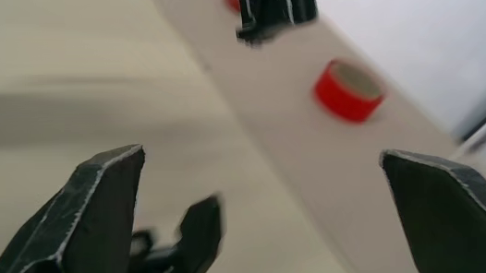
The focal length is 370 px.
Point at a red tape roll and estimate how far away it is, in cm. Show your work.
Location: (346, 89)
Edge pixels: (321, 75), (375, 108)
Apparent span = √((375 − 321)² + (108 − 75)²) = 63 px
Real span ≈ 9.0 cm
Depth = focal length × real span ÷ apparent span = 370 × 9.0 ÷ 63 = 52.9 cm
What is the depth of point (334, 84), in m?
0.510
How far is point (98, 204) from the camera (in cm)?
7.0
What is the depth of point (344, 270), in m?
0.324
